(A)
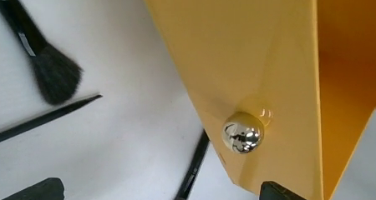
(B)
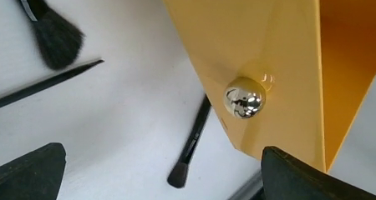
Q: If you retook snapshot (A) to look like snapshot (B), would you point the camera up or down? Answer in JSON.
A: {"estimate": "down"}
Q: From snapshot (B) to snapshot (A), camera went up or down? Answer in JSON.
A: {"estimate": "up"}
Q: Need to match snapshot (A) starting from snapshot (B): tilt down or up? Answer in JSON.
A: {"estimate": "up"}
